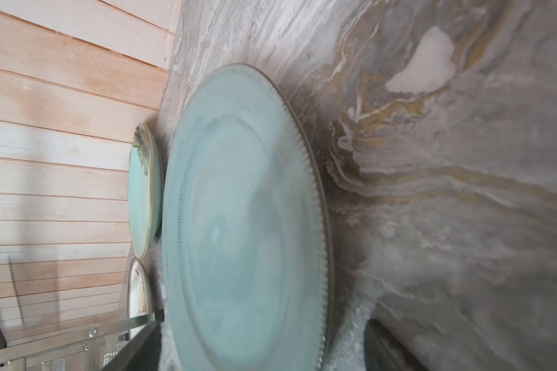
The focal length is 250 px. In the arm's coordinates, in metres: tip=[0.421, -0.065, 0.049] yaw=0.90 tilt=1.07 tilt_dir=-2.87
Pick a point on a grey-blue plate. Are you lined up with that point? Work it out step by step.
Grey-blue plate: at (247, 226)
Spot straight below the gripper: (258, 335)
Gap right in the picture: about -0.056 m
Gap up in the picture: about 0.036 m
Picture right, in the arm's axes = (cos(yaw), sin(yaw)) = (cos(0.90), sin(0.90)) = (0.622, 0.783)
Picture up, in the arm's axes = (-sin(yaw), cos(yaw)) = (-0.783, 0.622)
Move = gap right * picture right + gap up * picture up = -0.056 * (0.622, 0.783) + 0.036 * (-0.783, 0.622) = (-0.063, -0.021) m
Target = tip + move = (0.421, -0.065) + (-0.063, -0.021) = (0.358, -0.086) m
Length of the move = sqrt((-0.063)^2 + (-0.021)^2) = 0.066 m
Lined up (within 0.02 m)? 0.066 >= 0.02, so no
